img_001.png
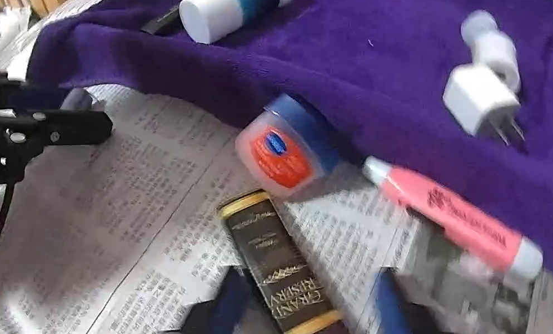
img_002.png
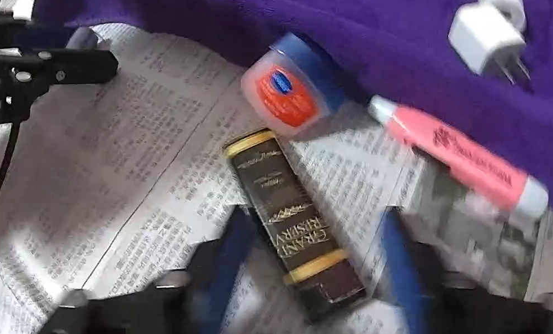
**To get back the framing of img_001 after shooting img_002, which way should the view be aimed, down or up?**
Up

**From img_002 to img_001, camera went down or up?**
Up

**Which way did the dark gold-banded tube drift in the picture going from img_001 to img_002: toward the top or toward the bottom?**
Toward the top

